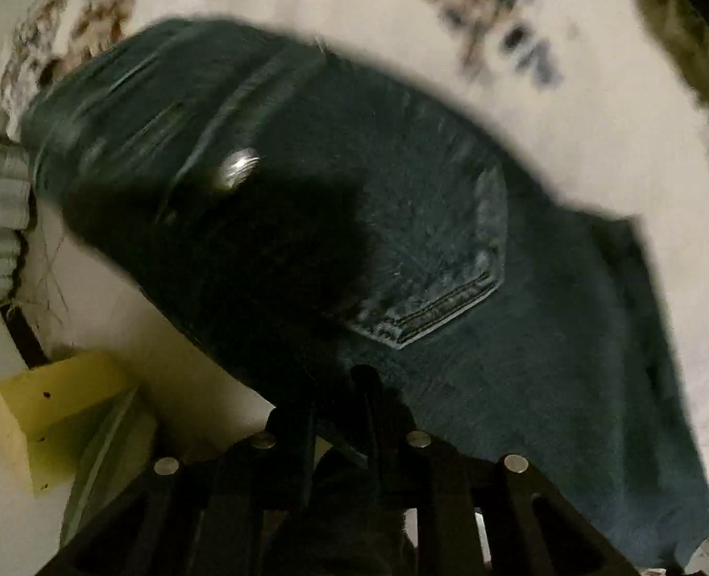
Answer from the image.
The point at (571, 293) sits 130 millimeters from the camera.
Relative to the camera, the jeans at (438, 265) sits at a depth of 127 millimeters.
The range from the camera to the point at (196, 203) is 119 millimeters.
